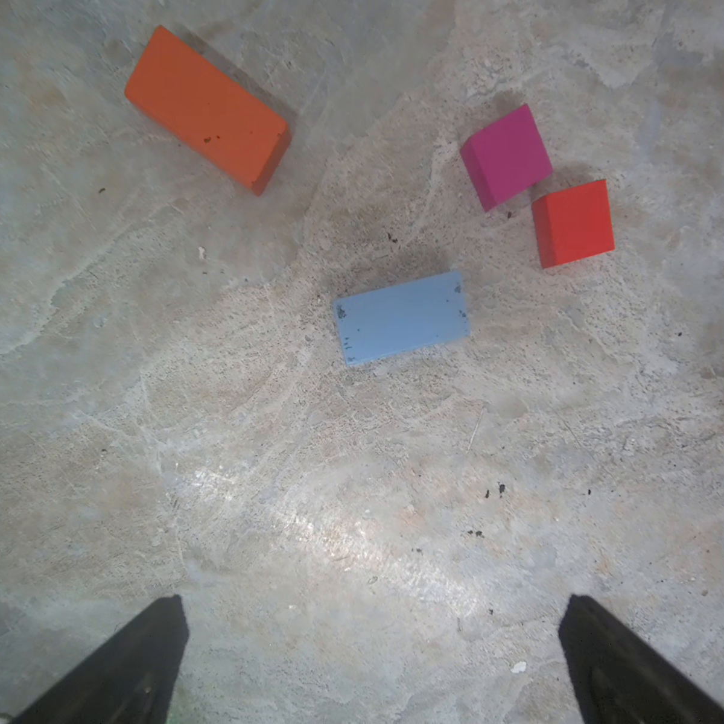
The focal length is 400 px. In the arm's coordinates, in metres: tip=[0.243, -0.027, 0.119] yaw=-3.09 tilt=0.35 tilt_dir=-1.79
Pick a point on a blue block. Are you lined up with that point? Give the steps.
Blue block: pixel (391, 320)
Spot straight below the gripper: (347, 460)
Error right in the picture: about 0.019 m
Error up in the picture: about 0.066 m
Picture right, in the arm's axes = (cos(yaw), sin(yaw)) = (cos(-3.09), sin(-3.09)) = (-0.999, -0.052)
Picture up, in the arm's axes = (-sin(yaw), cos(yaw)) = (0.052, -0.999)
Move = error right * picture right + error up * picture up = 0.019 * (-0.999, -0.052) + 0.066 * (0.052, -0.999) = (-0.016, -0.067) m
Goal = tip + move = (0.243, -0.027) + (-0.016, -0.067) = (0.227, -0.094) m
Distance to move = sqrt((-0.016)^2 + (-0.067)^2) = 0.069 m
Lined up (within 0.02 m)? 0.069 >= 0.02, so no
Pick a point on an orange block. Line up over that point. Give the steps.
Orange block: pixel (178, 86)
Spot straight below the gripper: (347, 460)
Error right in the picture: about -0.068 m
Error up in the picture: about 0.155 m
Picture right, in the arm's axes = (cos(yaw), sin(yaw)) = (cos(-3.09), sin(-3.09)) = (-0.999, -0.052)
Picture up, in the arm's axes = (-sin(yaw), cos(yaw)) = (0.052, -0.999)
Move = error right * picture right + error up * picture up = -0.068 * (-0.999, -0.052) + 0.155 * (0.052, -0.999) = (0.076, -0.151) m
Goal = tip + move = (0.243, -0.027) + (0.076, -0.151) = (0.319, -0.178) m
Distance to move = sqrt(0.076^2 + (-0.151)^2) = 0.169 m
Lined up before moving (within 0.02 m)? 0.169 >= 0.02, so no
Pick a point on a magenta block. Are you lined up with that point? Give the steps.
Magenta block: pixel (504, 152)
Spot straight below the gripper: (347, 460)
Error right in the picture: about 0.069 m
Error up in the picture: about 0.136 m
Picture right, in the arm's axes = (cos(yaw), sin(yaw)) = (cos(-3.09), sin(-3.09)) = (-0.999, -0.052)
Picture up, in the arm's axes = (-sin(yaw), cos(yaw)) = (0.052, -0.999)
Move = error right * picture right + error up * picture up = 0.069 * (-0.999, -0.052) + 0.136 * (0.052, -0.999) = (-0.062, -0.139) m
Goal = tip + move = (0.243, -0.027) + (-0.062, -0.139) = (0.181, -0.166) m
Distance to move = sqrt((-0.062)^2 + (-0.139)^2) = 0.152 m
Lined up (within 0.02 m)? 0.152 >= 0.02, so no
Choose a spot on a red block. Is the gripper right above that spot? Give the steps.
Red block: pixel (572, 215)
Spot straight below the gripper: (347, 460)
Error right in the picture: about 0.103 m
Error up in the picture: about 0.111 m
Picture right, in the arm's axes = (cos(yaw), sin(yaw)) = (cos(-3.09), sin(-3.09)) = (-0.999, -0.052)
Picture up, in the arm's axes = (-sin(yaw), cos(yaw)) = (0.052, -0.999)
Move = error right * picture right + error up * picture up = 0.103 * (-0.999, -0.052) + 0.111 * (0.052, -0.999) = (-0.097, -0.116) m
Goal = tip + move = (0.243, -0.027) + (-0.097, -0.116) = (0.146, -0.143) m
Distance to move = sqrt((-0.097)^2 + (-0.116)^2) = 0.151 m
Lined up (within 0.02 m)? 0.151 >= 0.02, so no
